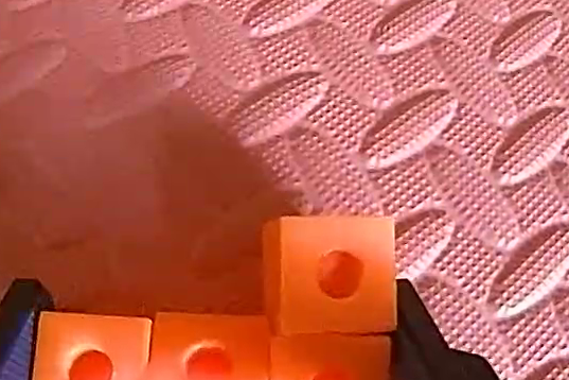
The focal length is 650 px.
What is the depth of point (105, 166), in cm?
14.2
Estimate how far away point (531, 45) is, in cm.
15.6
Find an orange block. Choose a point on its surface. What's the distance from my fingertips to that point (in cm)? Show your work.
Where the fingertips would meet: at (213, 296), depth ≈ 12.9 cm
Orange block: at (330, 269), depth ≈ 10.5 cm
Forward = object depth - fingertip depth = 10.5 - 12.9 = -2.4 cm
Right of the fingertips ≈ 1.9 cm
Down from the fingertips ≈ -1.1 cm
Straight-line distance = sqrt(forward^2 + right^2 + down^2) = sqrt((-2.4)^2 + 1.9^2 + (-1.1)^2) = 3.3 cm
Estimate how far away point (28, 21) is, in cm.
16.3
